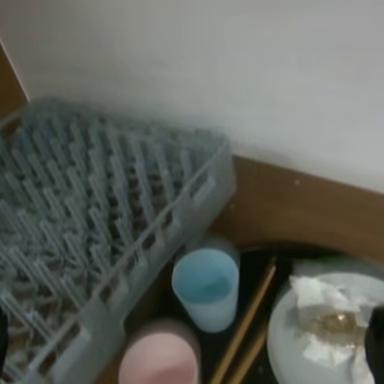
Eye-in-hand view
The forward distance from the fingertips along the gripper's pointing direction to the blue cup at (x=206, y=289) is twenty-eight centimetres.
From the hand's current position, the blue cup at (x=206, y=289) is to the right.
